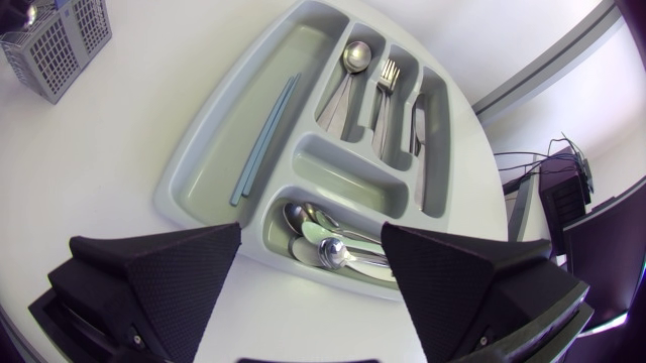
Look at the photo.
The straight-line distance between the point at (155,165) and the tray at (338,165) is 7.2 in.
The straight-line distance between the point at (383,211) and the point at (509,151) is 36.0 in.
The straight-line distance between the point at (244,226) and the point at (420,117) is 12.2 in.
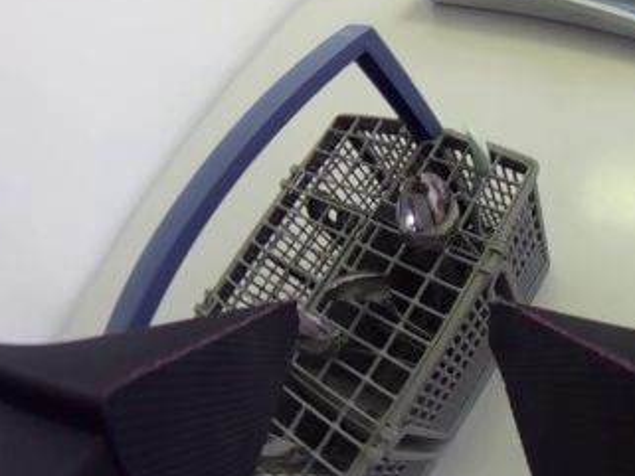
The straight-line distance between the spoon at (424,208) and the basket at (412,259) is 1.2 in.
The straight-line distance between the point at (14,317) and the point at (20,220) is 5.6 in.
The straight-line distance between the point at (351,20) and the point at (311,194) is 16.8 in.
